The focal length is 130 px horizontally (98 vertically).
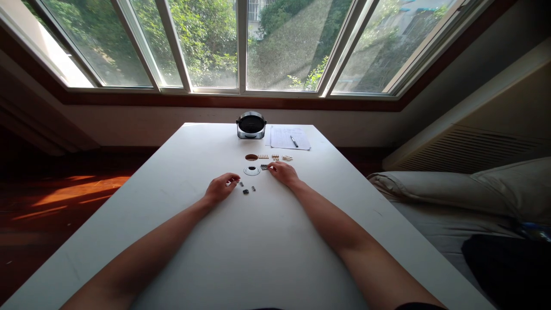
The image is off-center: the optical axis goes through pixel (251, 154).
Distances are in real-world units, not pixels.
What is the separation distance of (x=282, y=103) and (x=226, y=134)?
3.402 feet

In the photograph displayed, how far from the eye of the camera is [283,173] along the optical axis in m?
0.47

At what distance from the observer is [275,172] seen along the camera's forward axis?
51.7 centimetres

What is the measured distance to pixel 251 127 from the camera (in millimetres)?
698

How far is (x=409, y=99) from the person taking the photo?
1.32 metres

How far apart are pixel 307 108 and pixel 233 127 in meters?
1.17

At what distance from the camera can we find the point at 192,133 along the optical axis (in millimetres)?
839

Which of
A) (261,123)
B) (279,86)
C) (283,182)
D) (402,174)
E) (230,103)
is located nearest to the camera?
(283,182)

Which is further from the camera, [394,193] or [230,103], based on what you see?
[230,103]

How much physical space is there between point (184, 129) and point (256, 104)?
3.030 ft

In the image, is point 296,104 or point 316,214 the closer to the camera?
point 316,214

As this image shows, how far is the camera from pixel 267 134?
81.9 centimetres

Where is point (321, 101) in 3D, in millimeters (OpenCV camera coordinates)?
(751, -746, 1435)

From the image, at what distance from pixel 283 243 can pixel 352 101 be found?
1735 millimetres

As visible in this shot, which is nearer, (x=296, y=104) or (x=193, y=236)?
(x=193, y=236)

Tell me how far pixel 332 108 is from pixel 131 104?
216.3cm

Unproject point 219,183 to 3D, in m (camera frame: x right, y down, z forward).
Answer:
(-0.097, 0.118, 0.408)

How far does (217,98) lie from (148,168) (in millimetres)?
1112

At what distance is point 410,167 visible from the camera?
1.48m

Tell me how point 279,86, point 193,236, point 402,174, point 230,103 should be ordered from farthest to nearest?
point 230,103 → point 279,86 → point 402,174 → point 193,236

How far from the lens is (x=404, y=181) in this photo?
0.87 metres

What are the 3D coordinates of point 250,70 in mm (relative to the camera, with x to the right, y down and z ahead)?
(-12, -878, 1064)

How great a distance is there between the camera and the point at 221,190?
1.324 feet
